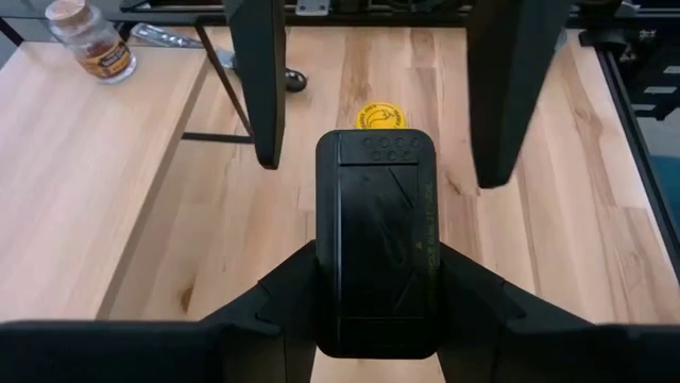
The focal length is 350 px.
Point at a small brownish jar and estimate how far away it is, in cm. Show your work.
Position in the image: (88, 35)
Edge pixels: (74, 53), (108, 23)
Size in the image = √((108 - 74)² + (53 - 23)²) = 45 px
True size ≈ 3.7 cm
Depth = focal length × true size / size in the image = 350 × 3.7 / 45 = 28.8 cm
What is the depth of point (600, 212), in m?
0.38
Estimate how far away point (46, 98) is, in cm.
30.6
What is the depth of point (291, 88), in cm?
47.2
